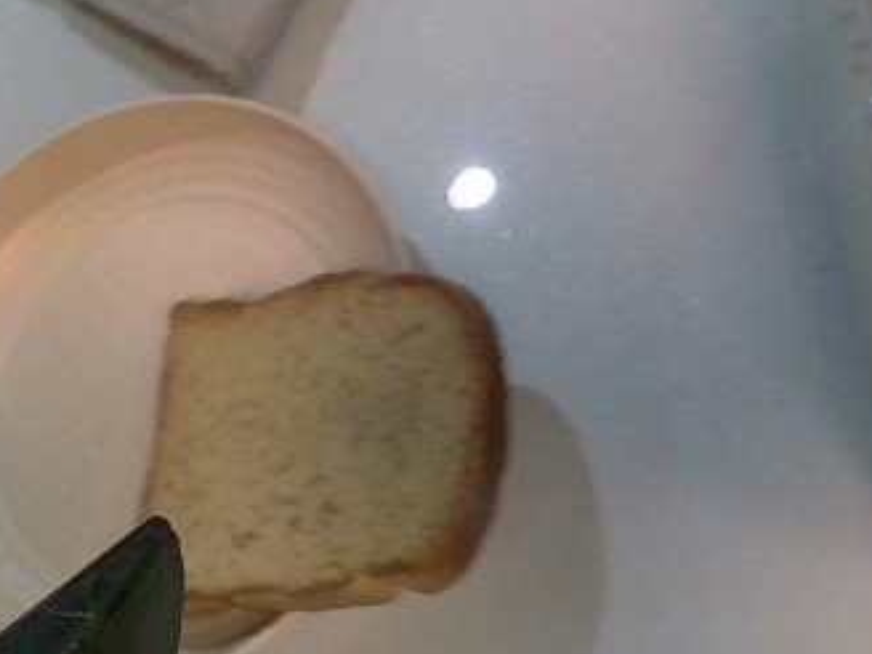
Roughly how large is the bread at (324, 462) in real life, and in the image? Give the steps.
Real size ≈ 11.1 cm
Edges: (314, 279), (333, 606)
Apparent size = √((333 − 314)² + (606 − 279)²) = 328 px
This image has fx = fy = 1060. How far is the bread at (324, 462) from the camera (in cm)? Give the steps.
Distance = focal length × real size ÷ apparent size = 1060 × 11.1 ÷ 328 = 35.9 cm
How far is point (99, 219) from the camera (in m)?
0.436
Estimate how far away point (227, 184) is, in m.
0.430
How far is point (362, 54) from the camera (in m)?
0.448
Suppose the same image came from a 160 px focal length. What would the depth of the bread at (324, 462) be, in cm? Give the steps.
Distance = focal length × real size ÷ apparent size = 160 × 11.1 ÷ 328 = 5.4 cm
